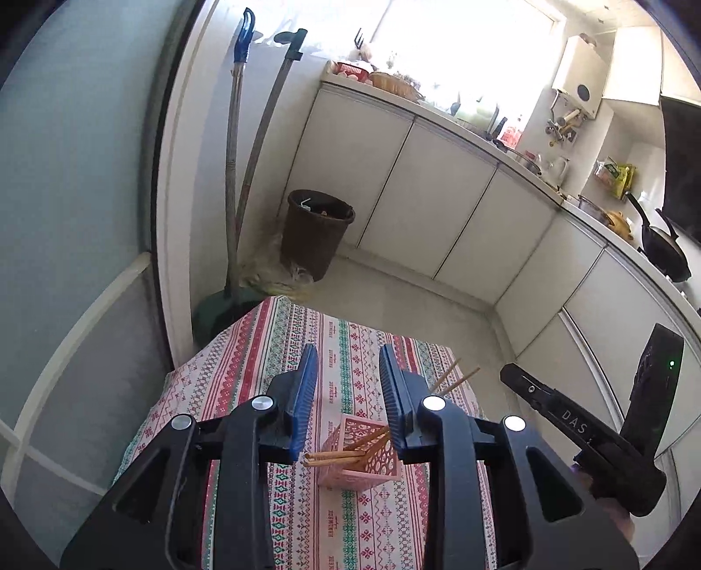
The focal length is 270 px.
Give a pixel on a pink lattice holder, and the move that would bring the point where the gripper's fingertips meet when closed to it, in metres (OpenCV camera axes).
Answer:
(362, 456), offset (0.015, 0.177, 0.158)

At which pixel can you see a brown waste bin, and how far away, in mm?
[316,233], 921 mm

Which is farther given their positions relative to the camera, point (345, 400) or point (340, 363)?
point (340, 363)

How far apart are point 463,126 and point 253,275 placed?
131.6 centimetres

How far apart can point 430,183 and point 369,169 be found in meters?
0.26

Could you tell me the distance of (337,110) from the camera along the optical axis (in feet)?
2.99

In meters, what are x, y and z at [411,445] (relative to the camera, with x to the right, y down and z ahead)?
(0.017, 0.045, 0.065)

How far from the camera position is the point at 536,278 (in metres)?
1.05

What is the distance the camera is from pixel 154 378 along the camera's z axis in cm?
33.8

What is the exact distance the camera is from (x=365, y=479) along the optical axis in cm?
24.8

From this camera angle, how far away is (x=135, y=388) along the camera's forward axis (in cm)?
28.1

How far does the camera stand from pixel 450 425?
6.7 cm

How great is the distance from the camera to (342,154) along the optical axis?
1.01 m

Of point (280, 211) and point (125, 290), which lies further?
point (280, 211)

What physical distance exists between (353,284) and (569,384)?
97.6 cm

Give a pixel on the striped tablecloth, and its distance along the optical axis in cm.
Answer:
[272, 347], 45.1 cm

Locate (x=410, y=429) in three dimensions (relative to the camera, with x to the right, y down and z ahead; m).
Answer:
(0.018, 0.042, 0.071)

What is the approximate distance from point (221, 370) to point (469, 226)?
43.75 inches

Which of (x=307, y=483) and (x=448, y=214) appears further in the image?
(x=448, y=214)

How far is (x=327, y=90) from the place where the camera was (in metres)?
0.87
